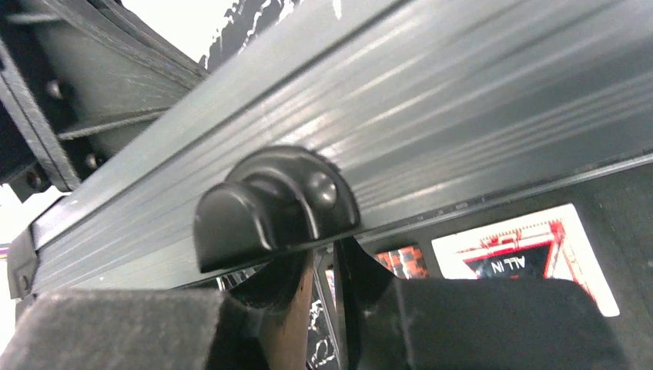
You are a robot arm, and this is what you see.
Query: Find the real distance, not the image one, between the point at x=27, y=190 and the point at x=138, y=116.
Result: Approx. 4.6 centimeters.
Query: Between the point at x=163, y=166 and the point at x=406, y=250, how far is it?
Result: Approx. 20.3 centimeters.
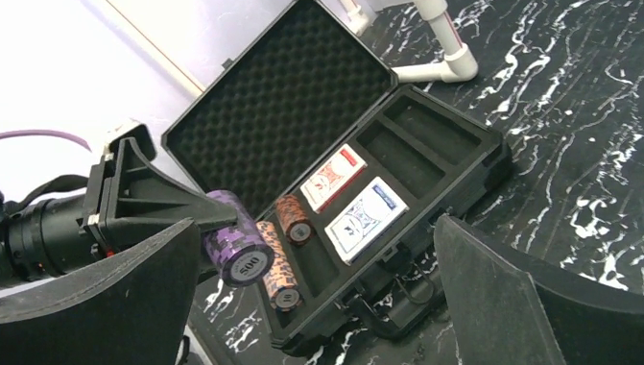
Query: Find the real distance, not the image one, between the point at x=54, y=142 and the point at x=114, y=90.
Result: Approx. 12.0 centimeters.
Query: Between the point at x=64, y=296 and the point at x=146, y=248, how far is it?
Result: Approx. 3.3 centimeters.
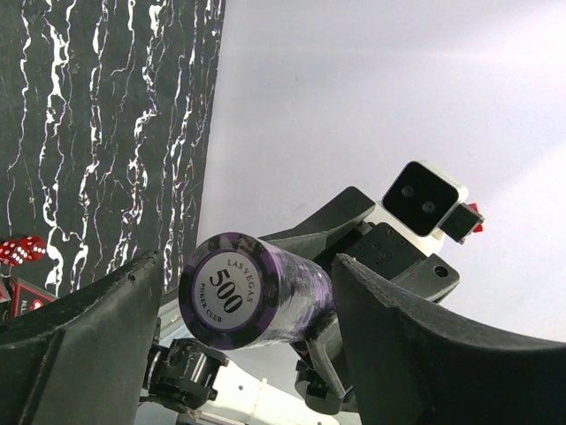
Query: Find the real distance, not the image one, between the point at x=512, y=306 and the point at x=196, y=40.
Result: Approx. 71.4 centimeters.
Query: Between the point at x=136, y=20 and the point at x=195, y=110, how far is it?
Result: Approx. 21.2 centimeters.
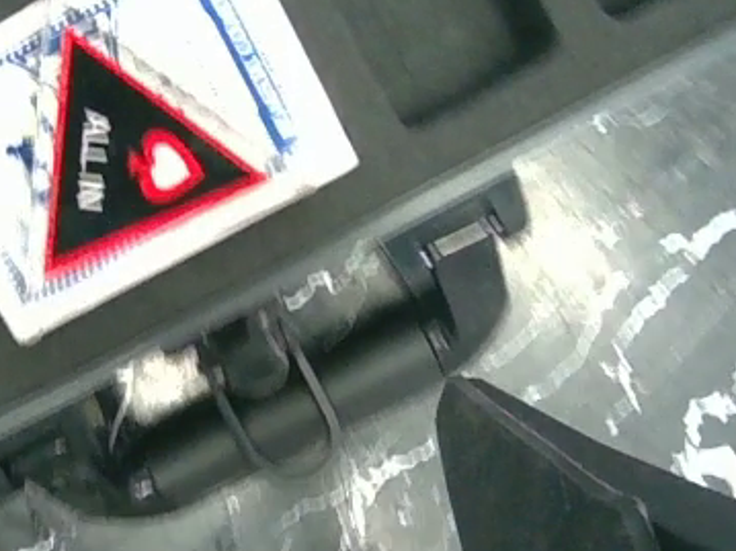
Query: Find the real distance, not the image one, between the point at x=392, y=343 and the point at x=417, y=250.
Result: Approx. 3.9 centimeters.
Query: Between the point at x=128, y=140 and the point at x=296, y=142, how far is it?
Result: Approx. 3.8 centimeters.
